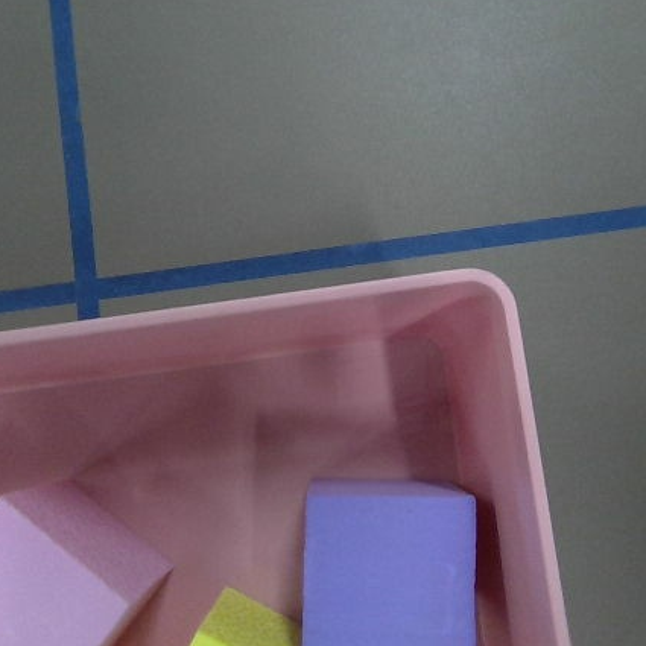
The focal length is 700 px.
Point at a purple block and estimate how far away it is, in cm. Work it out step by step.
Position in the image: (391, 546)
Edge pixels: (304, 570), (473, 570)
Size in the image = 473 - 304 = 169 px
Physical size ~ 5.8 cm
Distance = focal length * physical size / size in the image = 700 * 5.8 / 169 = 24.0 cm
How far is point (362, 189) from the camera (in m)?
0.336
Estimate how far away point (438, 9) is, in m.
0.349
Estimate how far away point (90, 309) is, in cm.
32.7
